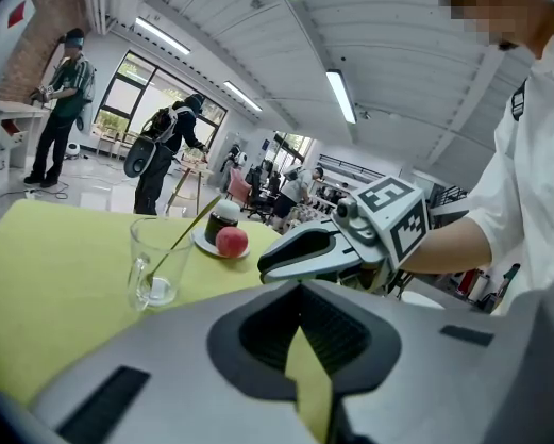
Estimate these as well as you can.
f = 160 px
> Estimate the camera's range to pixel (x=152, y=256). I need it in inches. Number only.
6.2
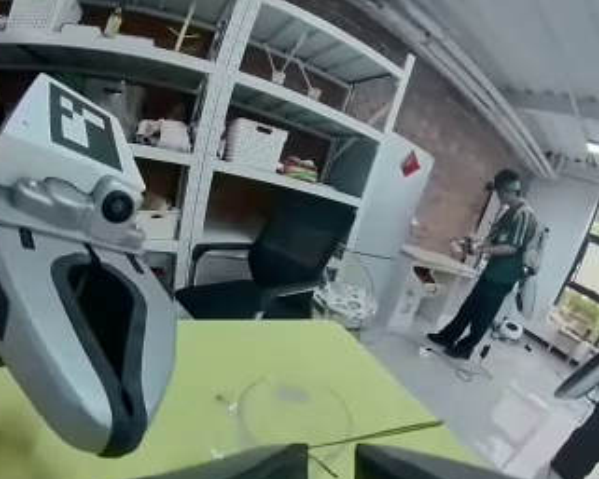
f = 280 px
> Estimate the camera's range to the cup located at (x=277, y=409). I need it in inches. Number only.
7.7
